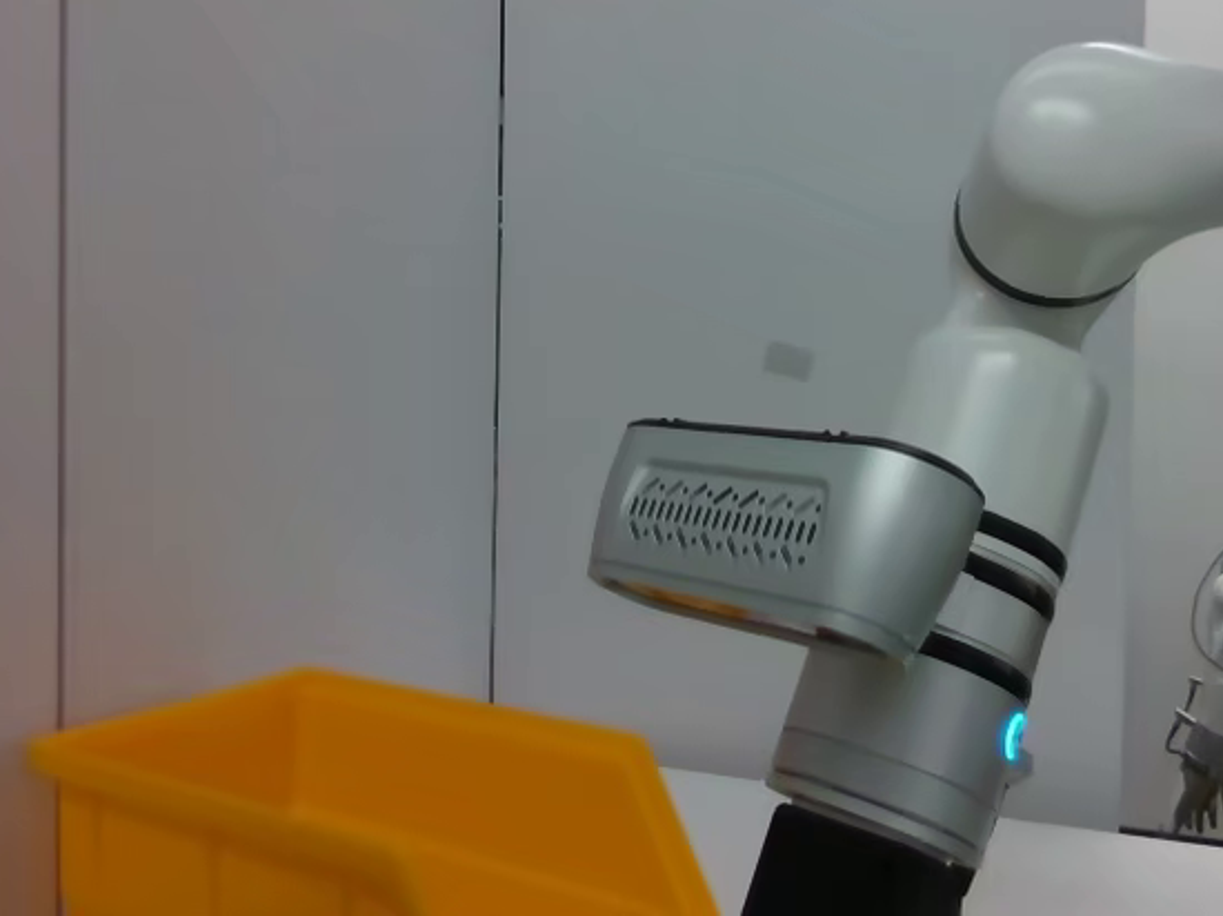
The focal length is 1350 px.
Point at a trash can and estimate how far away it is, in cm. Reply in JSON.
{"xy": [350, 781], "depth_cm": 58.7}
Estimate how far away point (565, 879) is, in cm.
52.8
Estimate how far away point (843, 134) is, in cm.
84.1
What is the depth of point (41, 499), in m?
0.53
